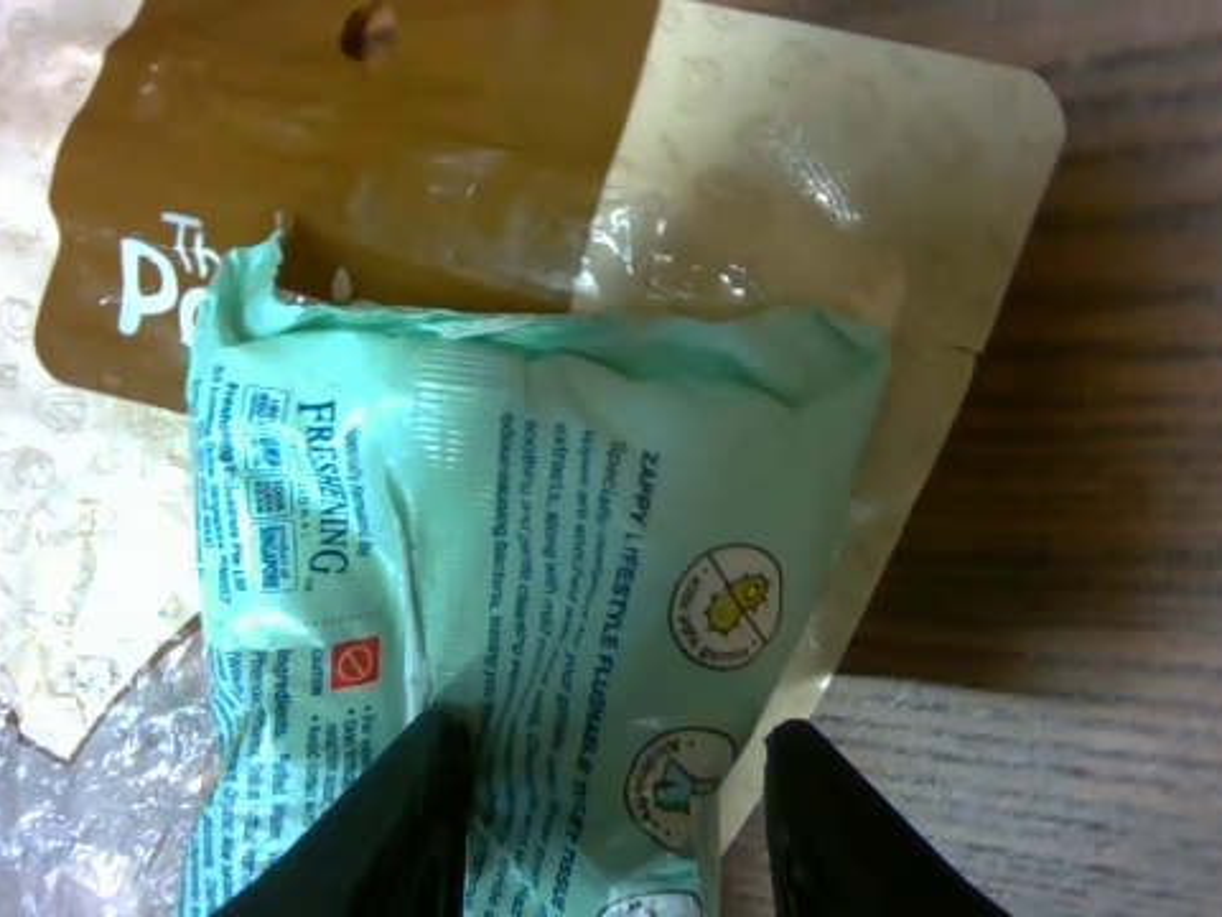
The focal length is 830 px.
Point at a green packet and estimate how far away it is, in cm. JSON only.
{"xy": [525, 497], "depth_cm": 7.8}
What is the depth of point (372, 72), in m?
0.095
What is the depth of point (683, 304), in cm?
8.9
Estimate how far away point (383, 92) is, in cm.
9.5
